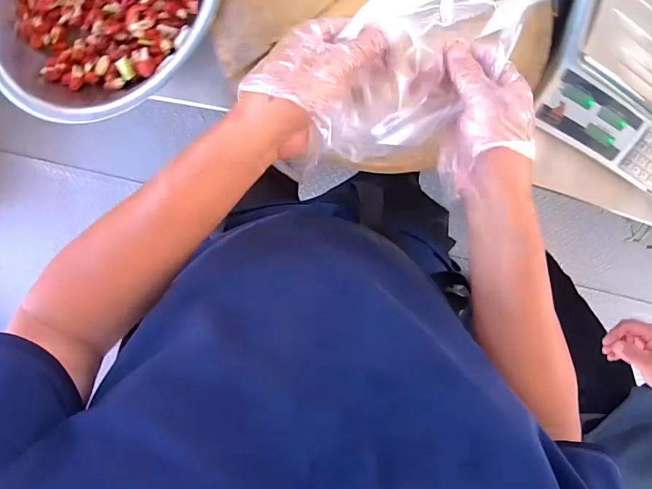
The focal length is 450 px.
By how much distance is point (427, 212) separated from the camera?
60.6 centimetres

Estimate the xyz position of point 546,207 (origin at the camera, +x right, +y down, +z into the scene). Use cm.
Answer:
(74.7, -11.8, 140.3)

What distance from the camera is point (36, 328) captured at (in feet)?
0.951

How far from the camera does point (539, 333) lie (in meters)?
0.328

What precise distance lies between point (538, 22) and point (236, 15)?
35.7 cm

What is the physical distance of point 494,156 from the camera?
0.305 metres

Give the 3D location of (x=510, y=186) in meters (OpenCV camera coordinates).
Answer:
(0.137, -0.042, 0.315)

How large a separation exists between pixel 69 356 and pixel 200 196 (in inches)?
6.31

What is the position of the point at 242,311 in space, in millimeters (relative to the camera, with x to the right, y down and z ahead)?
(-53, 43, 284)

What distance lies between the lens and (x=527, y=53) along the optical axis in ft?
1.505

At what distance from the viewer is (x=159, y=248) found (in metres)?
0.314

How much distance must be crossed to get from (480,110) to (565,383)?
0.780 feet

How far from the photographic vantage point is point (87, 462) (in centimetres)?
18.2

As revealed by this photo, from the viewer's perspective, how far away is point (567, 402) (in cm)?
33.3

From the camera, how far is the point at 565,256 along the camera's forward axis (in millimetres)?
1482
